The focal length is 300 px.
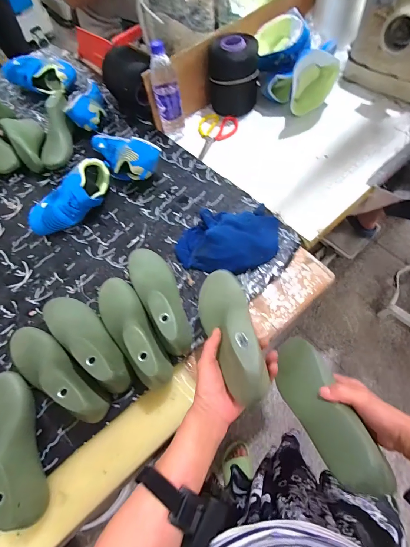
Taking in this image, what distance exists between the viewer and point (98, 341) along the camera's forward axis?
1.717 feet

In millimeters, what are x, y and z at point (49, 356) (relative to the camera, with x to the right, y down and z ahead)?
(-268, 143, 510)

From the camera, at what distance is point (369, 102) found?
850 mm

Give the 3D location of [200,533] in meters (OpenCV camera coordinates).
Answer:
(-0.005, 0.306, 0.350)

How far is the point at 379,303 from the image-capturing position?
4.458 ft

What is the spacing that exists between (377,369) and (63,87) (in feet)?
5.147

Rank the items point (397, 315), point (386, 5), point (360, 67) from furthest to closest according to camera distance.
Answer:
1. point (397, 315)
2. point (360, 67)
3. point (386, 5)

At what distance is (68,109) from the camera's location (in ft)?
2.612

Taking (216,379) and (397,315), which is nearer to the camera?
(216,379)

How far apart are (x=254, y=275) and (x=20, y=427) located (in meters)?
0.490

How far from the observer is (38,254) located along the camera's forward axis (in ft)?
2.269

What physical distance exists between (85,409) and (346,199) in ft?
2.270

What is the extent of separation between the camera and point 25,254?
27.38 inches

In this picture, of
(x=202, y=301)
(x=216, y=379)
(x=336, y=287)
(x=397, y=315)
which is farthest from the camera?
(x=336, y=287)

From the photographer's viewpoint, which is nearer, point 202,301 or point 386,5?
point 202,301

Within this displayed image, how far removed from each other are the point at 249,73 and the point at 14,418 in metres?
0.950

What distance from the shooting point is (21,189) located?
78.8 cm

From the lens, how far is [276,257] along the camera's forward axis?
24.54 inches

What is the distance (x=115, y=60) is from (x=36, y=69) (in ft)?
0.957

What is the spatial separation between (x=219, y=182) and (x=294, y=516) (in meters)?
0.658

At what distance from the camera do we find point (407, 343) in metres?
1.271

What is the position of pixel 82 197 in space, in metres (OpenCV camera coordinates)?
(-0.280, -0.174, 0.677)

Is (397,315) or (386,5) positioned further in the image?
(397,315)
